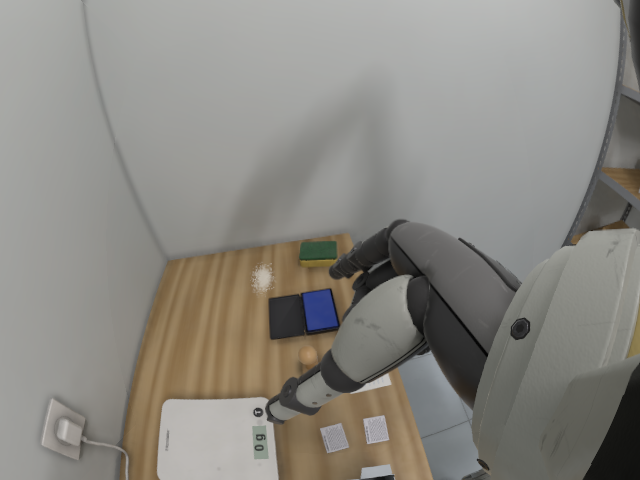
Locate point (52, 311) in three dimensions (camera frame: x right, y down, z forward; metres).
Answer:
(-0.439, 0.117, 0.280)

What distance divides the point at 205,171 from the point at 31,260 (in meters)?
0.446

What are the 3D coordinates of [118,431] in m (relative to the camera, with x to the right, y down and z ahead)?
(-0.402, 0.382, 0.339)

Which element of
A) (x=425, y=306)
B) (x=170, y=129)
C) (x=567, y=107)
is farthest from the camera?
(x=567, y=107)

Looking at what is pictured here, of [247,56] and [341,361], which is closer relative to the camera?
[341,361]

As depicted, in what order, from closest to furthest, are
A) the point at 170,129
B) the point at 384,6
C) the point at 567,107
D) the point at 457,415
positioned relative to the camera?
the point at 384,6 → the point at 170,129 → the point at 567,107 → the point at 457,415

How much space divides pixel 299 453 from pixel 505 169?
94.6 centimetres

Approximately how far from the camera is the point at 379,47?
0.485 meters

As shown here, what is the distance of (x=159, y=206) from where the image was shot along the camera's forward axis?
0.644 meters

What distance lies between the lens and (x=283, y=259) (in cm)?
71.4

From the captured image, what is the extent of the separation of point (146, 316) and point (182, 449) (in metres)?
0.370

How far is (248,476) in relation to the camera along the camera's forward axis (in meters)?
0.300

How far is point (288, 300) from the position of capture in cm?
60.1

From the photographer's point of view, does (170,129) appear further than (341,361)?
Yes

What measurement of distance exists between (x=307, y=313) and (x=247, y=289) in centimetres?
17.5

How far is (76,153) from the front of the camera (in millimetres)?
371

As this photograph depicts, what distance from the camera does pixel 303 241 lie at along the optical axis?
2.515ft

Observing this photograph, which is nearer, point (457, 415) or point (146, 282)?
point (146, 282)

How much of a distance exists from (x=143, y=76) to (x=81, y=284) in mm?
455

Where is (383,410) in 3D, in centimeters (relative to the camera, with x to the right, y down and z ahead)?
(10.9, 29.2, 39.4)

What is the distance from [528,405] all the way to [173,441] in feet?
1.756

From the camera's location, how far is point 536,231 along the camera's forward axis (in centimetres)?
95.3

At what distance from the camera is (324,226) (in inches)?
30.32
